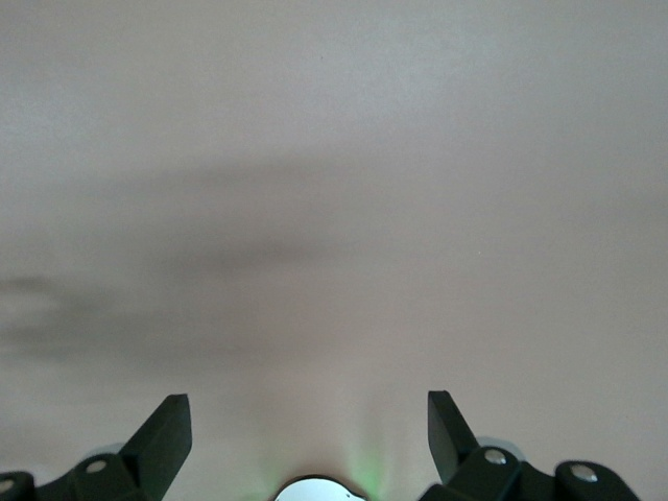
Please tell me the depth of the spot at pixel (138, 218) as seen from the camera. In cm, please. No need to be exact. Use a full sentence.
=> The spot at pixel (138, 218) has a depth from the camera of 55 centimetres.
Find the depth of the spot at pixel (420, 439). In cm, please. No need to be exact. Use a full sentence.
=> The z-distance from the camera to the spot at pixel (420, 439) is 68 centimetres.
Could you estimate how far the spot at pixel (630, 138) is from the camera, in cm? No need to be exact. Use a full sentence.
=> In camera coordinates, the spot at pixel (630, 138) has a depth of 53 centimetres.
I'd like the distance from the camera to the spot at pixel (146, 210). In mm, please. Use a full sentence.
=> Measured from the camera, the spot at pixel (146, 210) is 543 millimetres away.
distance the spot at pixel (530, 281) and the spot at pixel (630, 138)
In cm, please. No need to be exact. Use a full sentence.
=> The 3D distance between the spot at pixel (530, 281) and the spot at pixel (630, 138) comes to 23 centimetres.
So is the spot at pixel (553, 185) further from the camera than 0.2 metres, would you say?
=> yes
